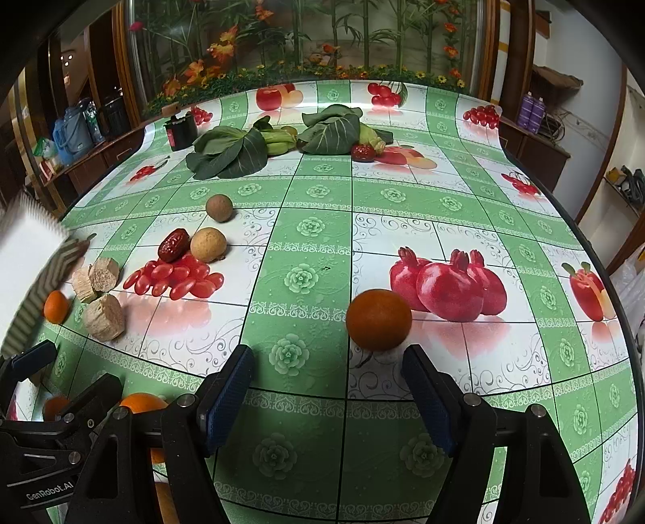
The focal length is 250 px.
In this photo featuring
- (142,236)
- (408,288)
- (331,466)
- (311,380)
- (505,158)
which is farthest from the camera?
(505,158)

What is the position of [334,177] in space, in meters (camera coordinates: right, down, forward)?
(0.010, -0.107, 0.229)

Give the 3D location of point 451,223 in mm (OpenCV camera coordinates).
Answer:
(108, -53, 186)

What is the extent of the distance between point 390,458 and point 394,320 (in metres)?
0.064

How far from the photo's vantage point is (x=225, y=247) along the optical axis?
15.9cm

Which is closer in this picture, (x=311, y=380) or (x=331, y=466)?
(x=331, y=466)

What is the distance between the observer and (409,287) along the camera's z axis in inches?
5.80

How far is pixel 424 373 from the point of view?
0.088 metres

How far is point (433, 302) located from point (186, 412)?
0.452 feet

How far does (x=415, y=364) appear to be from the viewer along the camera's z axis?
98mm

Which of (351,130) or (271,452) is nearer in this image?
(271,452)

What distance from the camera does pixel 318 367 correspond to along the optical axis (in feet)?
0.389

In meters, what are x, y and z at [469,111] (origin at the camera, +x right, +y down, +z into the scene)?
(0.264, -0.319, 0.312)

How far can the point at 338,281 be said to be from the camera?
15.0 cm

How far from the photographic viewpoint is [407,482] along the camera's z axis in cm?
8.1

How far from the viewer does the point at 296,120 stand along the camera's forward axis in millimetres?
360

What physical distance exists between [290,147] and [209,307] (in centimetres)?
22.8

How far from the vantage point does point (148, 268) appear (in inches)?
6.32

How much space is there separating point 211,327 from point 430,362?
0.378ft

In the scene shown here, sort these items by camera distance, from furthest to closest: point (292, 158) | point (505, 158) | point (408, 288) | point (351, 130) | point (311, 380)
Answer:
point (505, 158)
point (292, 158)
point (351, 130)
point (408, 288)
point (311, 380)

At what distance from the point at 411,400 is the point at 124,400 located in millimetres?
136

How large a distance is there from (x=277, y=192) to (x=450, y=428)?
0.711ft

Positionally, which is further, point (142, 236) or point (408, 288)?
point (142, 236)
